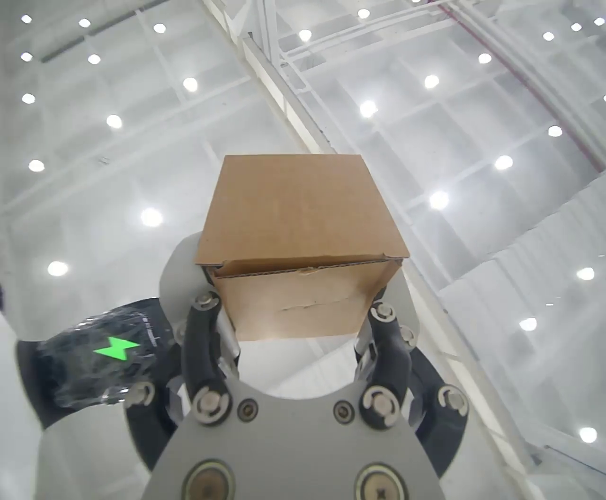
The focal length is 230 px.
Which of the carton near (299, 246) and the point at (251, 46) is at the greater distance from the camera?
The point at (251, 46)
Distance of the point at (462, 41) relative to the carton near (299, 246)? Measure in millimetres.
Approx. 8917 millimetres
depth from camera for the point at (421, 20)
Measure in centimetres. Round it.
Approx. 554 centimetres
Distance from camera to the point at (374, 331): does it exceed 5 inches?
No
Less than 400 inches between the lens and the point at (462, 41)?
Yes
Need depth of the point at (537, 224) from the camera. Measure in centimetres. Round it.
Approx. 474 centimetres
